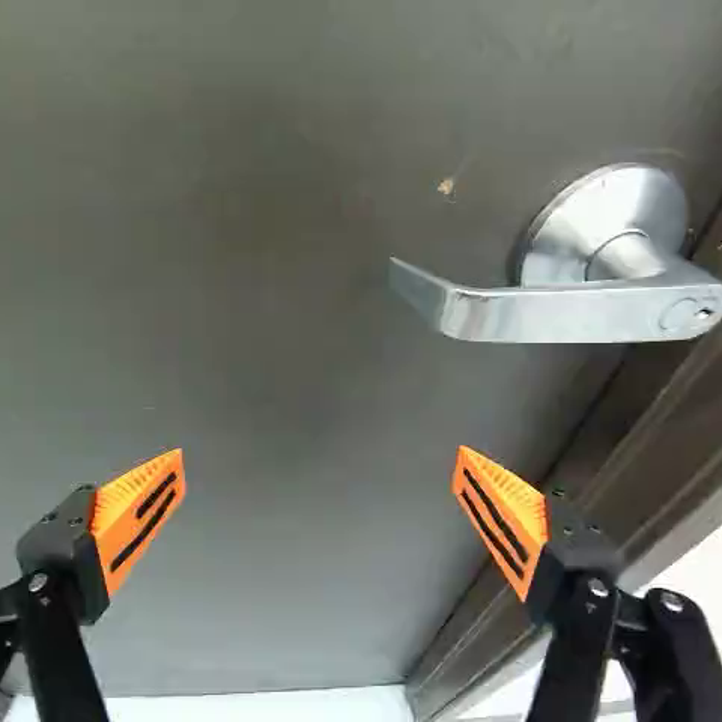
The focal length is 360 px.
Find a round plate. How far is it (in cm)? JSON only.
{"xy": [621, 199], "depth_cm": 17.4}
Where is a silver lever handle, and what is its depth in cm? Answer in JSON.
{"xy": [646, 286], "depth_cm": 14.1}
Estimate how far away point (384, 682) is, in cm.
75.9
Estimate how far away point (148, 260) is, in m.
0.194
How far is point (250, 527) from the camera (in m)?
0.358
